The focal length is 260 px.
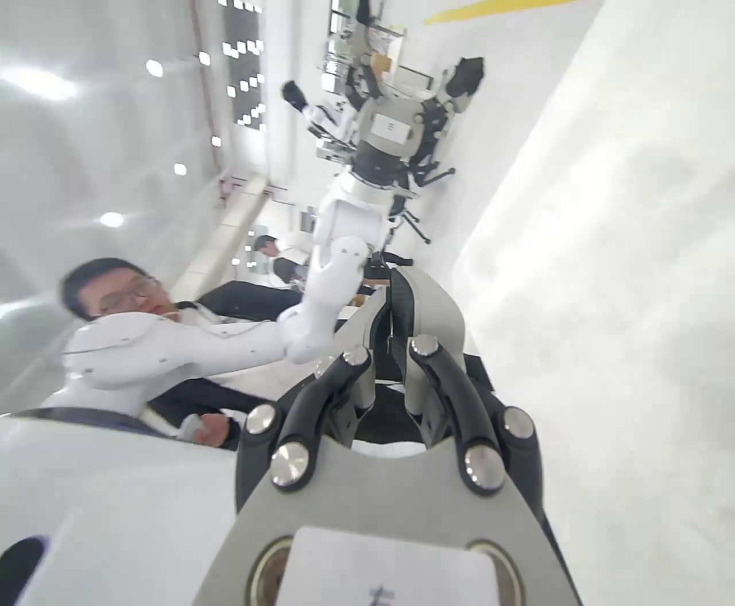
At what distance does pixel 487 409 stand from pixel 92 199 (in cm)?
542.6

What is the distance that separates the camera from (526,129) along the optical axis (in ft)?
4.595

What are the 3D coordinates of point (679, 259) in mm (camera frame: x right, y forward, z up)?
(249, 220, 21)

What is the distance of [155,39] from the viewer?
392.1cm

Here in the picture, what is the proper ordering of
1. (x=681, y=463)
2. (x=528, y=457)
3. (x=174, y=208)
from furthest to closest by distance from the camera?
(x=174, y=208) → (x=681, y=463) → (x=528, y=457)

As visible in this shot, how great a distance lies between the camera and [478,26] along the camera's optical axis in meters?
2.099

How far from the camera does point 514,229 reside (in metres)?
0.419

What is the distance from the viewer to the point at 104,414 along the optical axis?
1.022ft

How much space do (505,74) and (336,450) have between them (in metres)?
2.247

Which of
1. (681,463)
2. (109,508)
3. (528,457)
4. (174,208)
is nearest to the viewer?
(528,457)

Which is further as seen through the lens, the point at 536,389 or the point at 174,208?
the point at 174,208

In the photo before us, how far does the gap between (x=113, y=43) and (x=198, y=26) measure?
6.413ft

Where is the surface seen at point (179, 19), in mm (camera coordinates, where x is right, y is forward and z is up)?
(-3503, 4240, 4399)

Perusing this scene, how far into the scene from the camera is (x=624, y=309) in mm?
254

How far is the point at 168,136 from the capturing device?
14.646 ft

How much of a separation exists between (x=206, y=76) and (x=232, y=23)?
1096mm

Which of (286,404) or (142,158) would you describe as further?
(142,158)

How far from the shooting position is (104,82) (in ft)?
11.055

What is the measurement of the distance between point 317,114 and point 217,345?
2.536 metres

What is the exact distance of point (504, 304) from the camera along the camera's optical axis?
1.360ft

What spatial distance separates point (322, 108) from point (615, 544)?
2.969 m

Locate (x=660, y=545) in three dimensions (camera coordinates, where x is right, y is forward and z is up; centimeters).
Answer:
(21.7, 20.2, -21.0)

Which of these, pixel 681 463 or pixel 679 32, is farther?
pixel 679 32
